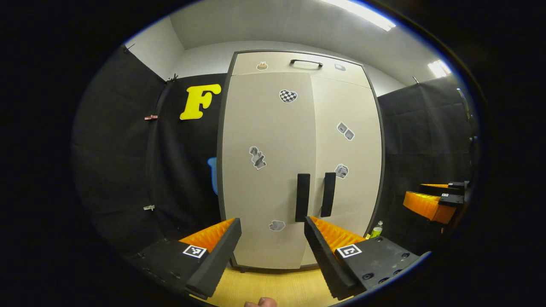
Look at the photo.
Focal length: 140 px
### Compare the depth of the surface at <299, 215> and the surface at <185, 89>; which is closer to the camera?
the surface at <299, 215>

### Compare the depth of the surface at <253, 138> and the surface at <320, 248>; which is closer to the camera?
the surface at <320, 248>

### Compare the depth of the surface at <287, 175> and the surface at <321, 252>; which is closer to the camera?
the surface at <321, 252>

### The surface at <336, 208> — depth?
35.7 cm

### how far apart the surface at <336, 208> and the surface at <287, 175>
20.3 cm

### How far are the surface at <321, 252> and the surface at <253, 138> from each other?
32.8 cm

